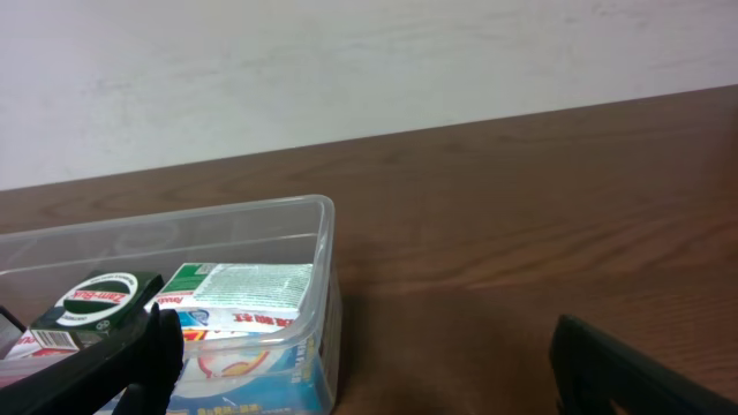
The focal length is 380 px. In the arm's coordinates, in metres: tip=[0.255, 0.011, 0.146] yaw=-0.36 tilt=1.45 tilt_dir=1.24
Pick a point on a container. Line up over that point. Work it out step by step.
Container: pixel (270, 231)
Where the gripper would land: below the image
Gap right in the image ~ -0.097 m
Gap up in the image ~ 0.184 m
Image right, in the arm's axes = (cos(yaw), sin(yaw)) = (cos(-0.36), sin(-0.36)) = (0.936, -0.352)
Image up, in the arm's axes = (-sin(yaw), cos(yaw)) = (0.352, 0.936)
Move = gap right * image right + gap up * image up = -0.097 * (0.936, -0.352) + 0.184 * (0.352, 0.936) = (-0.026, 0.206) m
New position = tip + move = (0.255, 0.011) + (-0.026, 0.206) = (0.229, 0.217) m
Length of the move = sqrt((-0.026)**2 + 0.206**2) = 0.208 m
Lined up before the move (within 0.02 m)? 0.208 >= 0.02, so no
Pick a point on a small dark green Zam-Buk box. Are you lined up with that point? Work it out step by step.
Small dark green Zam-Buk box: pixel (96, 309)
Where the gripper would land: below the image
Gap right in the image ~ -0.222 m
Gap up in the image ~ 0.128 m
Image right, in the arm's axes = (cos(yaw), sin(yaw)) = (cos(-0.36), sin(-0.36)) = (0.936, -0.352)
Image up, in the arm's axes = (-sin(yaw), cos(yaw)) = (0.352, 0.936)
Move = gap right * image right + gap up * image up = -0.222 * (0.936, -0.352) + 0.128 * (0.352, 0.936) = (-0.163, 0.198) m
New position = tip + move = (0.255, 0.011) + (-0.163, 0.198) = (0.092, 0.209) m
Length of the move = sqrt((-0.163)**2 + 0.198**2) = 0.256 m
Lined up (within 0.02 m)? 0.256 >= 0.02, so no
